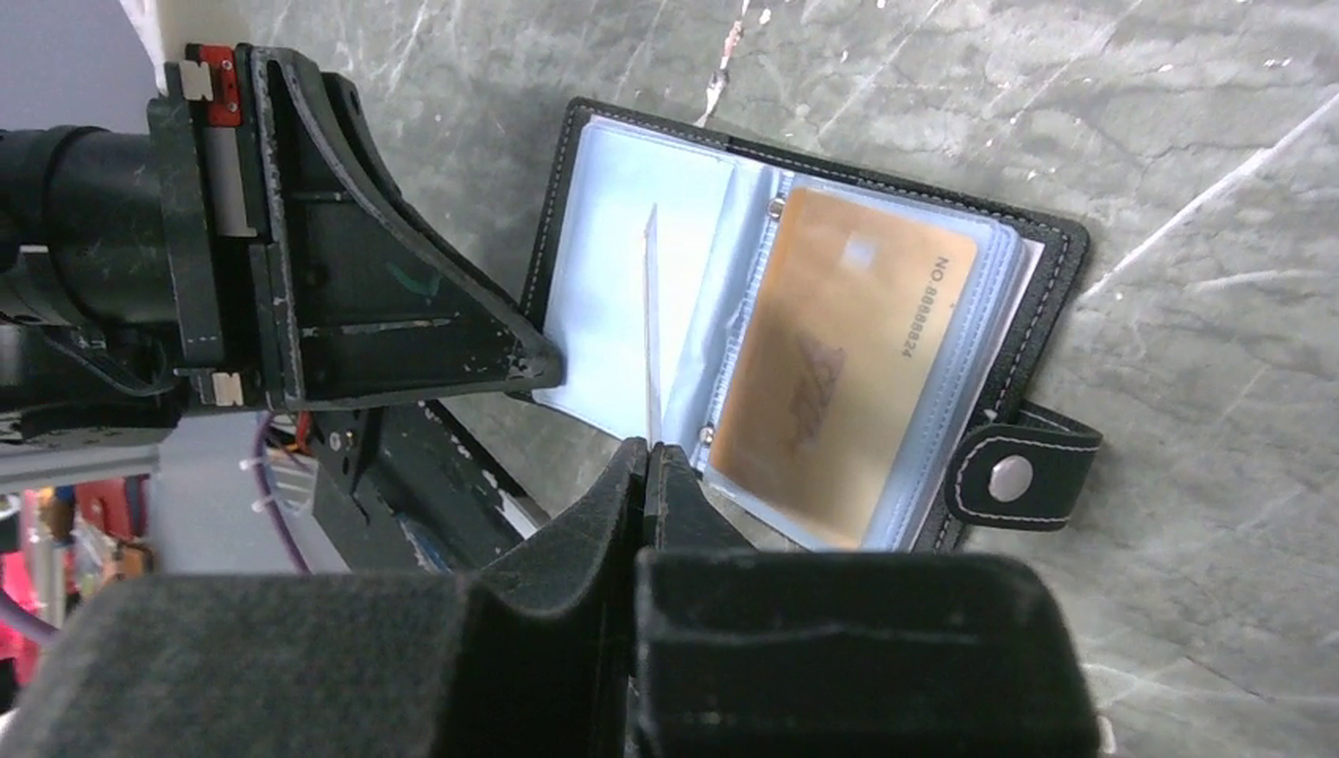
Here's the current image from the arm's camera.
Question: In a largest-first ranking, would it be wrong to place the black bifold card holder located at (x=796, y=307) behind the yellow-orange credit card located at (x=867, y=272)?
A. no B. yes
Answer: B.

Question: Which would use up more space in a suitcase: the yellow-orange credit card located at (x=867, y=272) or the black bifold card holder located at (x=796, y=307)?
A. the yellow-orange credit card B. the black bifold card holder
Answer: B.

